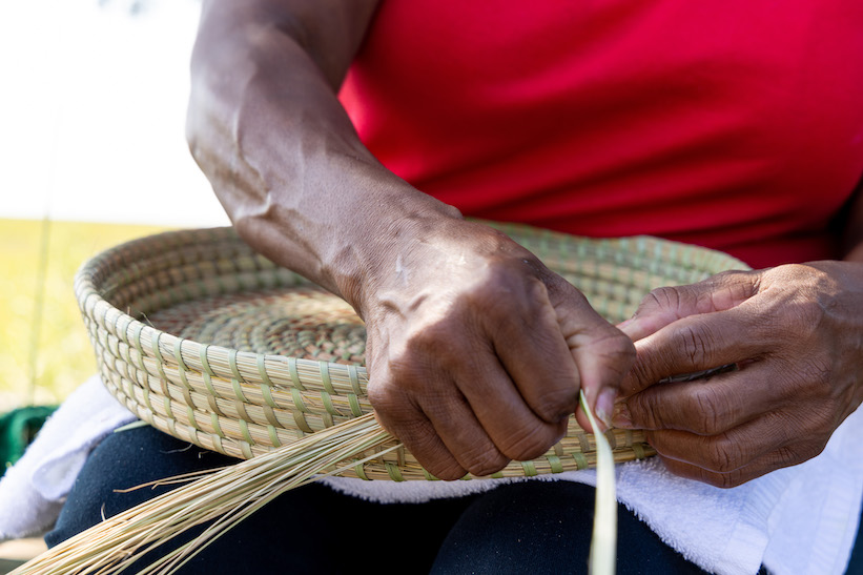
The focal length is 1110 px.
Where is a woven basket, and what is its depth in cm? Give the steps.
Pixel: (307, 341)
Edge pixels: (97, 346), (743, 267)
Size in pixels = √((743 - 97)² + (346 - 267)²) = 651 px
Physical size ≈ 30.0 cm
Distance = focal length · physical size / size in pixels = 1110 · 30.0 / 651 = 51.2 cm
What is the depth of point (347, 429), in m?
0.395
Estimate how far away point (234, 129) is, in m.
0.476
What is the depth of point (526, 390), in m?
0.353
